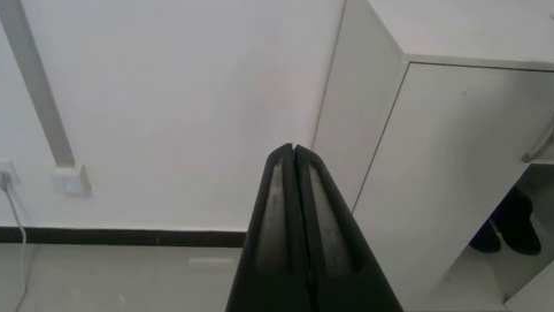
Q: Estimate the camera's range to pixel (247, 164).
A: 86.5 centimeters
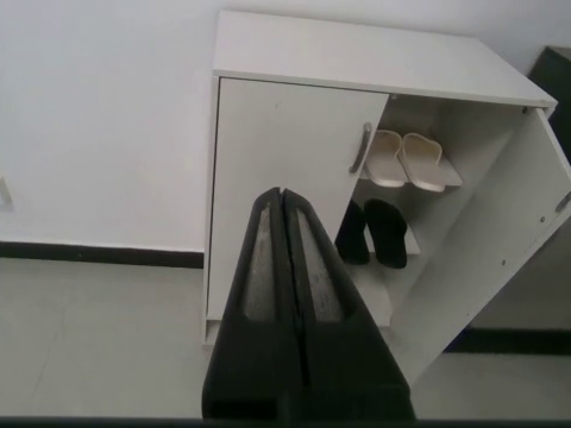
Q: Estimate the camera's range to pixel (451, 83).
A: 58.5 centimeters
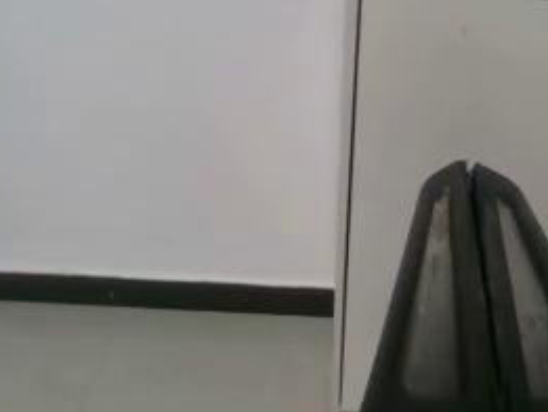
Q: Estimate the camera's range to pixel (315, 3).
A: 80.1 centimeters
